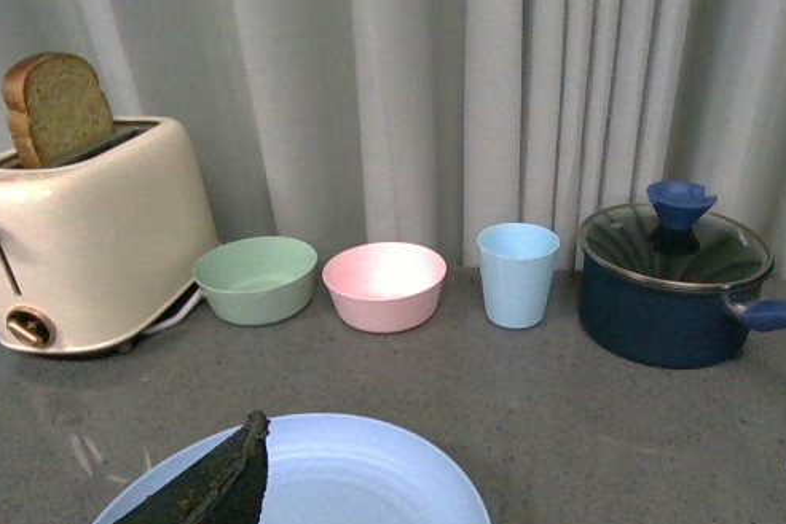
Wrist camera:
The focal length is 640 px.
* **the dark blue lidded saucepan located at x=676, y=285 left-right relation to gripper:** Right
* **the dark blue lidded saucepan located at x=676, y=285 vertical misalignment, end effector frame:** Down 17 cm
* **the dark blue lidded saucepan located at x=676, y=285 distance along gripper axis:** 36 cm
